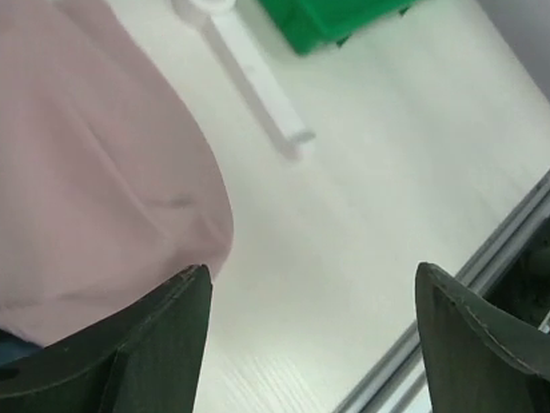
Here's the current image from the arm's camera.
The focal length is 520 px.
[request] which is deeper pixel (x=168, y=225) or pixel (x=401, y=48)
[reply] pixel (x=401, y=48)
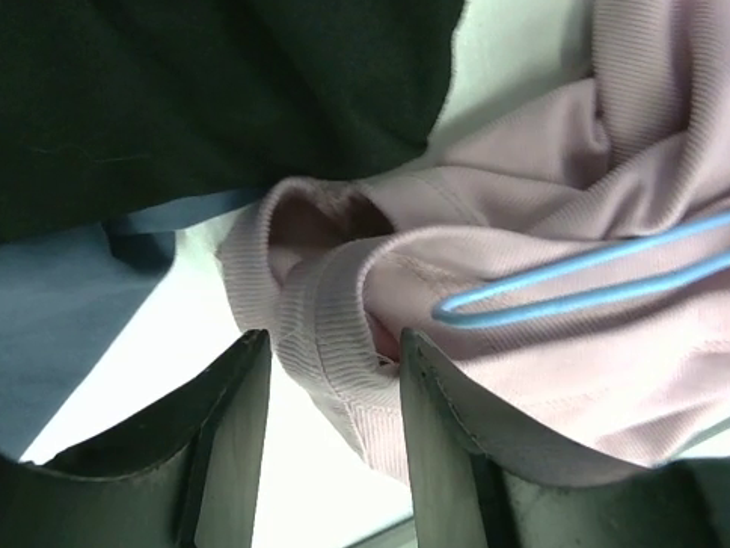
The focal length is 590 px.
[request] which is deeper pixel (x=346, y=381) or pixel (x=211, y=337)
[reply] pixel (x=211, y=337)
